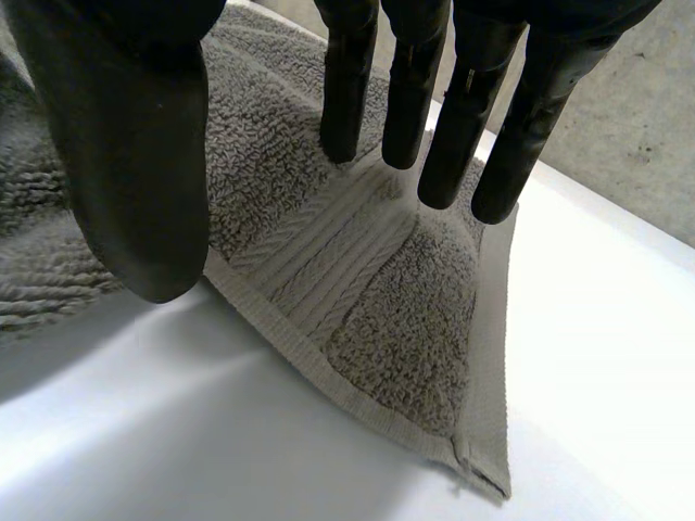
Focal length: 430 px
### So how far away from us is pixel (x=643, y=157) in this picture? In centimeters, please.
55.5

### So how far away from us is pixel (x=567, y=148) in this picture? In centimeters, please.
60.6

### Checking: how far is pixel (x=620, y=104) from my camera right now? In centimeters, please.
55.7

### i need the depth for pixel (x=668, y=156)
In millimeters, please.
540

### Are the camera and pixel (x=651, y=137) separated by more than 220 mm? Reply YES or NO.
YES

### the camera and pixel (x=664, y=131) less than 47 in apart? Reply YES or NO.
YES

